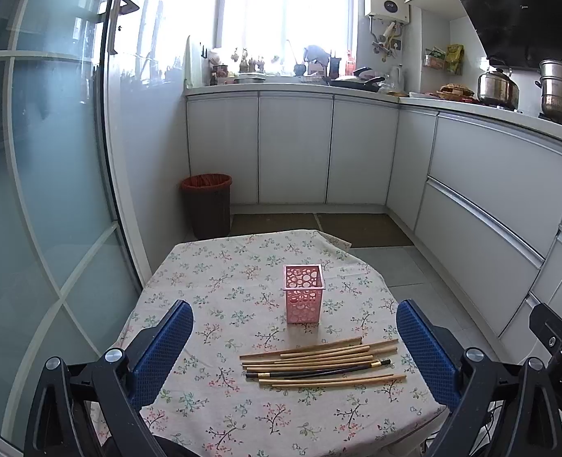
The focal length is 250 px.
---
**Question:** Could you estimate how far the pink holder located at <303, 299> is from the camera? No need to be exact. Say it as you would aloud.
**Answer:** Four hundred fifty-one millimetres.

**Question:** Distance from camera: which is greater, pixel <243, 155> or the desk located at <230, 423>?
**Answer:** Pixel <243, 155>.

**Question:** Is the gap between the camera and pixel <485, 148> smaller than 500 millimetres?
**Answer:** No.

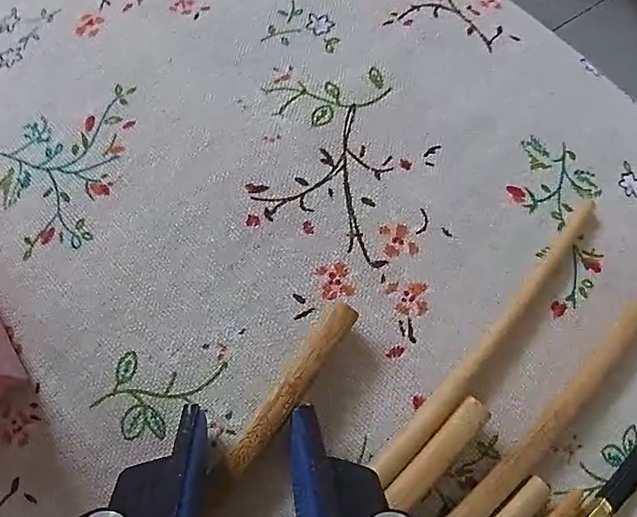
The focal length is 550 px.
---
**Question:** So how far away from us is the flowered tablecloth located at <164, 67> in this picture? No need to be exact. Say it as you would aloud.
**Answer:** One hundred fifty-seven millimetres.

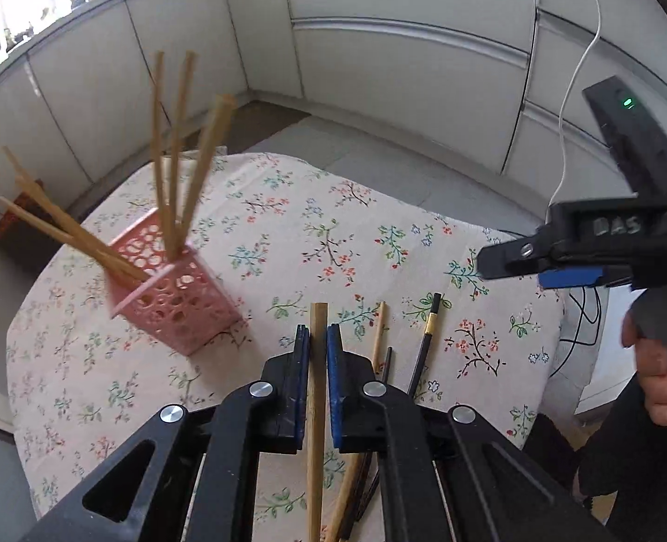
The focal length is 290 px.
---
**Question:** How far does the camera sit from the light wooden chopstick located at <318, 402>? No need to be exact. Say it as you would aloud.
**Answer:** One hundred twenty-five millimetres.

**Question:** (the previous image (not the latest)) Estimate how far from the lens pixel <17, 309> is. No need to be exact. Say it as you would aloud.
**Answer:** One hundred thirty-one millimetres.

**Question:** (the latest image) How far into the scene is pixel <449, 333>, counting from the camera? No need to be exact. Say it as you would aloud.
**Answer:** Two hundred twenty-two millimetres.

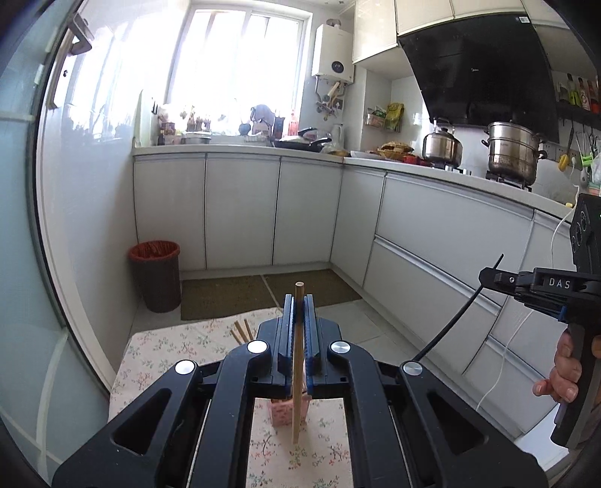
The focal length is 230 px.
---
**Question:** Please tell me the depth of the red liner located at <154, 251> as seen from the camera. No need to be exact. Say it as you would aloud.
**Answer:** One thousand thirteen millimetres.

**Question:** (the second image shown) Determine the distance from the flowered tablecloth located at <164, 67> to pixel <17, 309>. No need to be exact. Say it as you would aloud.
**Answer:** Eighty-five millimetres.

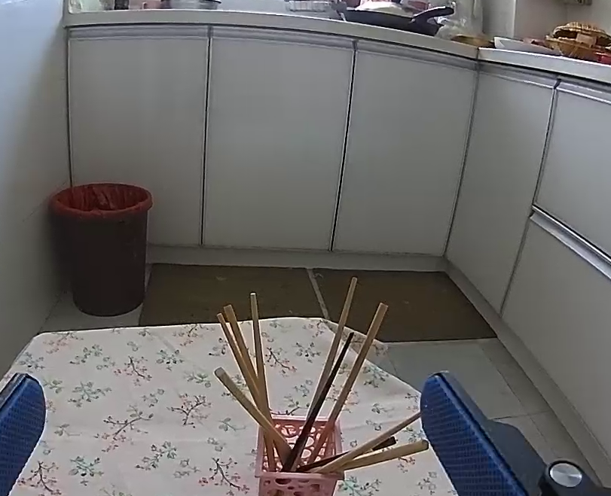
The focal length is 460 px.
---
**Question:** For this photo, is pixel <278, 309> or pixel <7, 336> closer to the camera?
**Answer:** Pixel <7, 336>.

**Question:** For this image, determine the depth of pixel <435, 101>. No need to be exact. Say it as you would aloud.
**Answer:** One thousand two hundred ninety-seven millimetres.

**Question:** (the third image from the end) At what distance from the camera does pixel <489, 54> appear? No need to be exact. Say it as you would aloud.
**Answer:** Four hundred one millimetres.

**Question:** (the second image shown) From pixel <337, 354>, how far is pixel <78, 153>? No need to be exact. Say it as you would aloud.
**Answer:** Ninety-three millimetres.

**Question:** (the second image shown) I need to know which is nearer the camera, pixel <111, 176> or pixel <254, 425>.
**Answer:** Pixel <254, 425>.

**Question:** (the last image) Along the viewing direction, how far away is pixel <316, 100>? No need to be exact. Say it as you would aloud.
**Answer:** One thousand two hundred forty-three millimetres.

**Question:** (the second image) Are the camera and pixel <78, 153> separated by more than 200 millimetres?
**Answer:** No.

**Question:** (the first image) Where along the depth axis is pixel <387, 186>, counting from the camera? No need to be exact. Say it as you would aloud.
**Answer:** One thousand four hundred fifty-two millimetres.

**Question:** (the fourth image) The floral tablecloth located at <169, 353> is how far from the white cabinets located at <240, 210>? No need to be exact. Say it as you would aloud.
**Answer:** Eight hundred seventy-three millimetres.

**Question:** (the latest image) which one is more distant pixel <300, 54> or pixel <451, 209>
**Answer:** Pixel <451, 209>.

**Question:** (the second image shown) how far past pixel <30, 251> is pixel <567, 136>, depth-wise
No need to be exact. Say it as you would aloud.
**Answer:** Twenty-three millimetres.

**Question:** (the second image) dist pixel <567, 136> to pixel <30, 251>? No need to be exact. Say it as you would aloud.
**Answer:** One hundred sixty-six millimetres.

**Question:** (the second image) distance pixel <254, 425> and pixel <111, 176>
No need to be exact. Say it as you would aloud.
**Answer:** Seventy-nine millimetres.

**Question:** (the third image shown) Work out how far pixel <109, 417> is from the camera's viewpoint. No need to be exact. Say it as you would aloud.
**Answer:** One hundred eighty-six millimetres.

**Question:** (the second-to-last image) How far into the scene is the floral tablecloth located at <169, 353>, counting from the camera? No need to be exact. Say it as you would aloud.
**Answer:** Four hundred sixty-two millimetres.

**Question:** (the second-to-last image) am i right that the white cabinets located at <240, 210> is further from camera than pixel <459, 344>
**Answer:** Yes.

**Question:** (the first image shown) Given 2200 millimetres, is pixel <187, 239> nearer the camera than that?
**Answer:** Yes.

